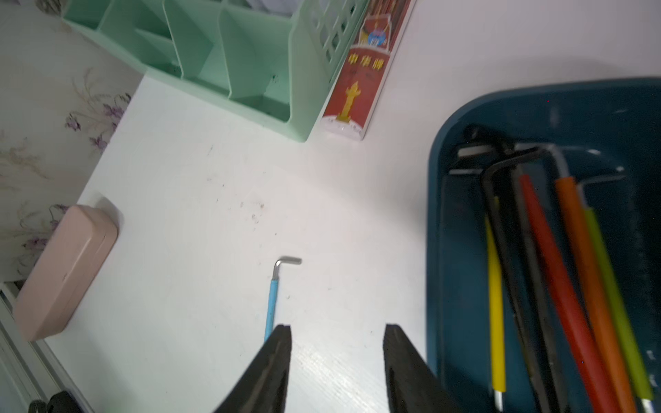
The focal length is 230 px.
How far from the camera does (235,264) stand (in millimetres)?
264

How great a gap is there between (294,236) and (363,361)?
129mm

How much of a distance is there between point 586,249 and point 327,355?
0.220 meters

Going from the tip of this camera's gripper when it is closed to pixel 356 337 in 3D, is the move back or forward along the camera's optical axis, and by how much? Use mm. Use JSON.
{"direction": "forward", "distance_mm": 120}

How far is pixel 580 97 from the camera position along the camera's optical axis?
0.541 ft

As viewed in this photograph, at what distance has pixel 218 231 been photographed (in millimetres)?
278

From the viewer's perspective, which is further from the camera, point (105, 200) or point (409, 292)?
point (105, 200)

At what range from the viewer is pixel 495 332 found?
0.179 m

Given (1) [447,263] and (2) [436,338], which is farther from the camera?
(1) [447,263]

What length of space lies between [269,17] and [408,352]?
0.244 meters

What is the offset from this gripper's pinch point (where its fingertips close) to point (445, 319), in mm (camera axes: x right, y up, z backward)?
(95, -39, -99)

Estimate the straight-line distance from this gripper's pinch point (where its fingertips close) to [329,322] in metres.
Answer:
0.140

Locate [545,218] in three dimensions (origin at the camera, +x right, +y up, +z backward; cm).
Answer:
(16.5, -0.9, -17.8)

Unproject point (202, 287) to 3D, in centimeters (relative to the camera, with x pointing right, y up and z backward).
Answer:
(-15.0, -9.0, -27.0)

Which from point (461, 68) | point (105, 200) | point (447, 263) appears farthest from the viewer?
point (105, 200)

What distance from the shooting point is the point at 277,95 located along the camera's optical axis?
28.4cm

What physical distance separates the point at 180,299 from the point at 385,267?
242 mm

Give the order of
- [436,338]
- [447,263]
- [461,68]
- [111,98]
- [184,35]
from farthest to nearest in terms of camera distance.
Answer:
1. [111,98]
2. [184,35]
3. [461,68]
4. [447,263]
5. [436,338]

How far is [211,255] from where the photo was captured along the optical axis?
274mm

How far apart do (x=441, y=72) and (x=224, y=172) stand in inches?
10.57

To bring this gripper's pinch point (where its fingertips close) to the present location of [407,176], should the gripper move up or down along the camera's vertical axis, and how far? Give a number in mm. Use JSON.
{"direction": "up", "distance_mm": 77}

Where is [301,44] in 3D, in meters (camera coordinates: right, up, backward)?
(-0.026, 0.136, -0.209)

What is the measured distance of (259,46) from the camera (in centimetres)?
25.2

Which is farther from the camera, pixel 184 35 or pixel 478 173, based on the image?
pixel 184 35

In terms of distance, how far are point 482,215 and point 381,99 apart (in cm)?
14.7

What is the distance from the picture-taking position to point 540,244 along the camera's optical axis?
174 millimetres

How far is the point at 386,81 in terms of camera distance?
0.254 meters
